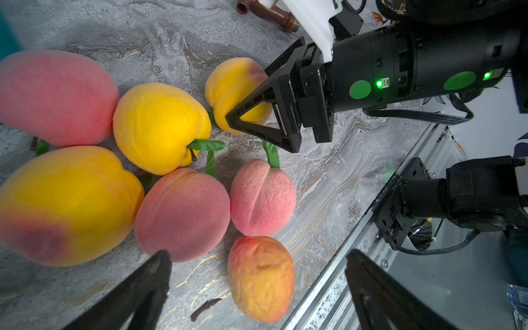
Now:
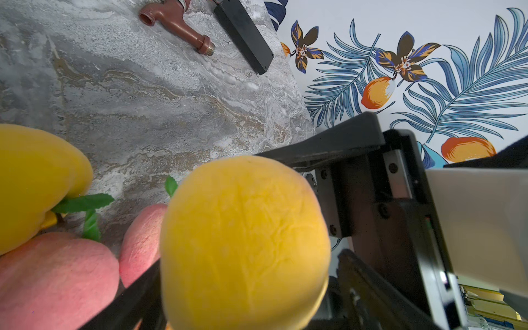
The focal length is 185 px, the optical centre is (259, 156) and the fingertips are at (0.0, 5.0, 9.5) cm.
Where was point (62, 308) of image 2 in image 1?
[198, 214]
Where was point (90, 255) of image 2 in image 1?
[212, 183]
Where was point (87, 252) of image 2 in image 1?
[210, 181]
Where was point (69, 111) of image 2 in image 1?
[194, 86]
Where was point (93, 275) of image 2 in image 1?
[216, 198]
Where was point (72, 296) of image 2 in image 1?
[203, 208]
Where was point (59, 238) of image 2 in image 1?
[192, 171]
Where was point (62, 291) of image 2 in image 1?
[198, 201]
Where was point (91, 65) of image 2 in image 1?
[206, 51]
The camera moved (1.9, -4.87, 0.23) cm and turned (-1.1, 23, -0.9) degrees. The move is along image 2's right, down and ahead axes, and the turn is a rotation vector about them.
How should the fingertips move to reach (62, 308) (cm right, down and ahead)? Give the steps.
Match in image 1: (198, 214)
Lens distortion: small
Corrected for the turn = (198, 214) rotated by (1.1, -23, 0.9) degrees = (96, 223)
Disparity in y = 223 - 308 = -85 px
Pixels from centre = 223 - 156 = 67 px
Depth = (focal length * move down - pixels from centre * move ahead) / disparity = (185 * (-4.87) - 67 * 0.23) / (-85) = (-900.95 - 15.41) / (-85) = -916.36 / (-85) = 10.8 cm
Right of the camera ≈ -11.6 cm
Down from the camera ≈ 8.4 cm
Offset = (right, down, depth) - fingertips = (-11.6, 8.4, 10.8) - (0.0, 5.0, 9.5) = (-11.6, 3.4, 1.3) cm
Between the fingers? no
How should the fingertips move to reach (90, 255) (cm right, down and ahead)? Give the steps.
Match in image 1: (212, 183)
Lens distortion: small
Corrected for the turn = (212, 183) rotated by (1.1, -23, 0.9) degrees = (118, 183)
Disparity in y = 183 - 255 = -72 px
Pixels from centre = 183 - 156 = 27 px
Depth = (focal length * move down - pixels from centre * move ahead) / disparity = (185 * (-4.87) - 27 * 0.23) / (-72) = (-900.95 - 6.21) / (-72) = -907.16 / (-72) = 12.6 cm
Right of the camera ≈ -11.6 cm
Down from the camera ≈ 6.4 cm
Offset = (right, down, depth) - fingertips = (-11.6, 6.4, 12.6) - (0.0, 5.0, 9.5) = (-11.6, 1.4, 3.1) cm
Between the fingers? no
